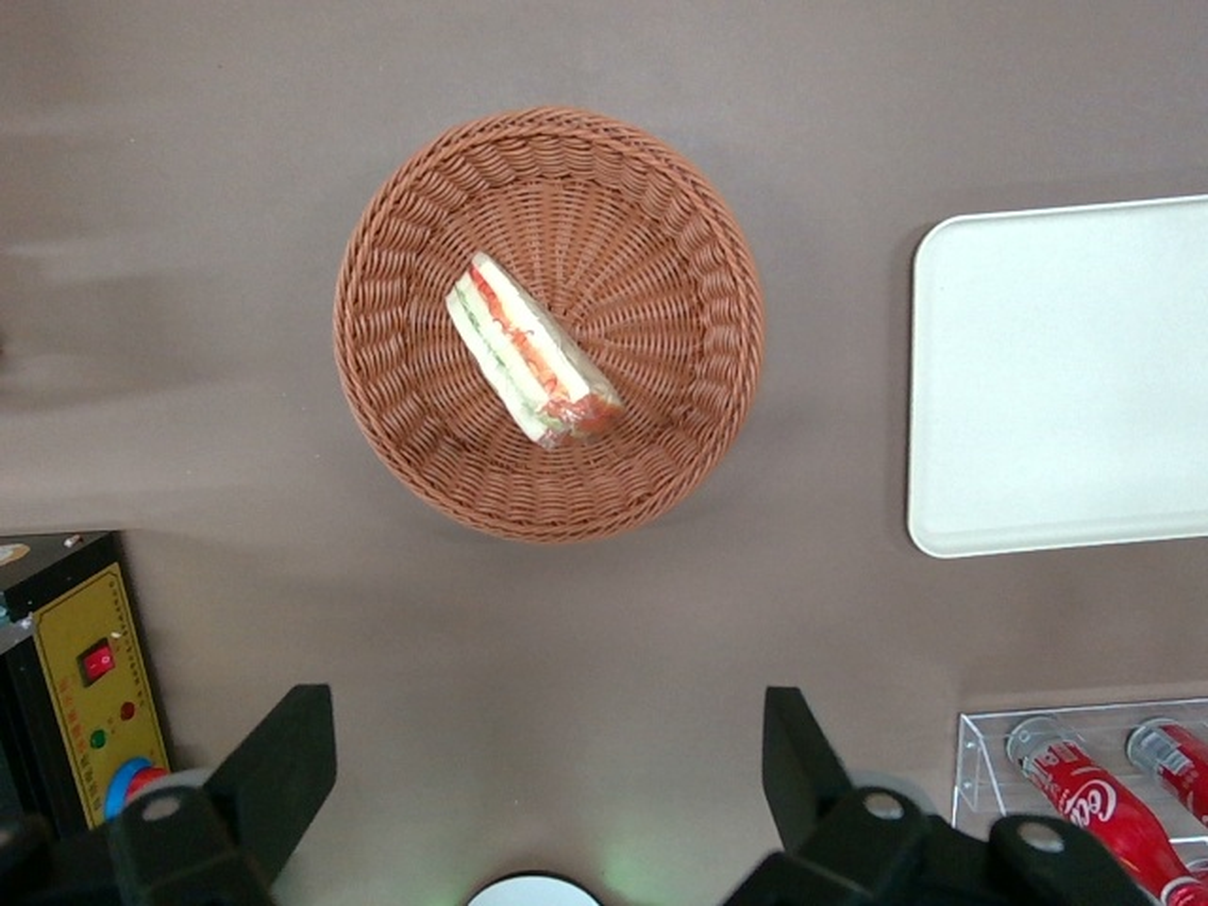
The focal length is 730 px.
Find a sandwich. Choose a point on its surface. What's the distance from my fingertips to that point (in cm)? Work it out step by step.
Where the fingertips would meet: pixel (554, 697), depth ~ 16.3 cm
Sandwich: pixel (531, 352), depth ~ 45.7 cm
Forward = object depth - fingertip depth = 45.7 - 16.3 = 29.4 cm
Right of the fingertips ~ -3.6 cm
Down from the fingertips ~ -12.2 cm
Straight-line distance = sqrt(forward**2 + right**2 + down**2) = sqrt(29.4**2 + (-3.6)**2 + (-12.2)**2) = 32.0 cm
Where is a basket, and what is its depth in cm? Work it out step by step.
Pixel: (406, 227)
Edges: (395, 172), (701, 478)
Span in the image = sqrt((701 - 395)**2 + (478 - 172)**2) = 433 px
Physical span ~ 29.0 cm
Distance from the camera = focal length * physical span / span in the image = 730 * 29.0 / 433 = 48.9 cm
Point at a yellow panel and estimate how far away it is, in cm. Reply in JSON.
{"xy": [89, 689], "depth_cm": 53.8}
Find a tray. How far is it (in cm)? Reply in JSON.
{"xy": [1065, 378], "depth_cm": 56.4}
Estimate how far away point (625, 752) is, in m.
0.65
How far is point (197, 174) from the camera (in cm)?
52.1
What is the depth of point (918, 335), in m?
0.55
